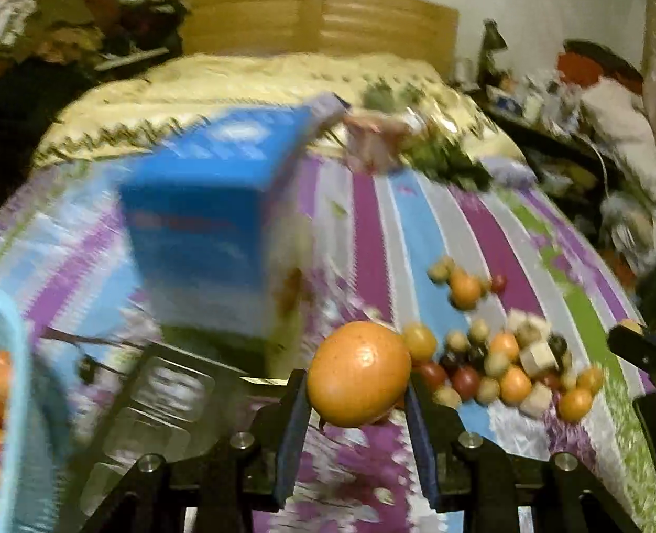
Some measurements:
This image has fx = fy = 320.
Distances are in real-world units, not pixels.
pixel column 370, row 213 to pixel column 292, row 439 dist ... 44 centimeters
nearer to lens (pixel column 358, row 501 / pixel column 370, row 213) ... pixel column 358, row 501
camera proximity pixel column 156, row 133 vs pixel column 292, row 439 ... pixel column 292, row 439
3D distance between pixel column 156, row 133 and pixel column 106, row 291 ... 48 centimeters
